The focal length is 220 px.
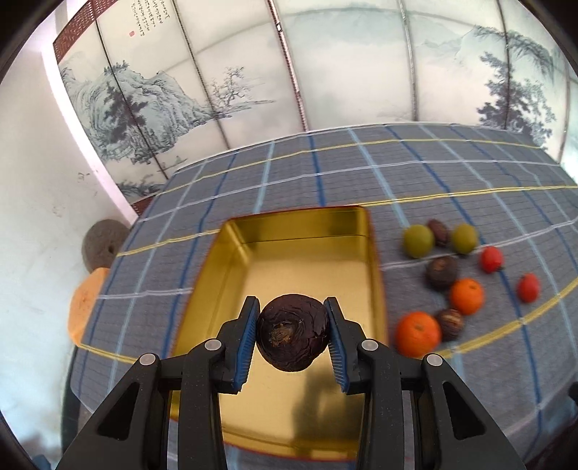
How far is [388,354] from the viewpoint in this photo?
0.229ft

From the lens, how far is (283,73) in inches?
27.14

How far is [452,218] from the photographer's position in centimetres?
24.8

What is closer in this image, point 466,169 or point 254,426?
point 254,426

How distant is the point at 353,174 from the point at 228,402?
37.8cm

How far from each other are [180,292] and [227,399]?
162 mm

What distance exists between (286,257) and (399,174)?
0.24 m

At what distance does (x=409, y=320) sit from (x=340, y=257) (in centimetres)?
11.4

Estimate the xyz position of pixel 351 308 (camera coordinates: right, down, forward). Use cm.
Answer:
(6.1, 6.3, 20.9)

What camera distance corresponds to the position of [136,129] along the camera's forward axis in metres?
0.98

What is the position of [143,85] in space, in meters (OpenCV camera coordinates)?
(-0.803, -0.875, 0.777)

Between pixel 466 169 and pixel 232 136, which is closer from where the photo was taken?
pixel 466 169

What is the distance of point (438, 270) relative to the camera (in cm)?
18.4

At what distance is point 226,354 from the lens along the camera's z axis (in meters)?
0.07

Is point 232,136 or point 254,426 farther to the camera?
point 232,136

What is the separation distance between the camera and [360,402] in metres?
0.15

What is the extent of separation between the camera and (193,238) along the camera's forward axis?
1.144 feet

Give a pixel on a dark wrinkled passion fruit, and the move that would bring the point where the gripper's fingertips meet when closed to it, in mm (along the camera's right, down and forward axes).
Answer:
(292, 338), offset (1, 8, -36)

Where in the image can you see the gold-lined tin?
(372,260)
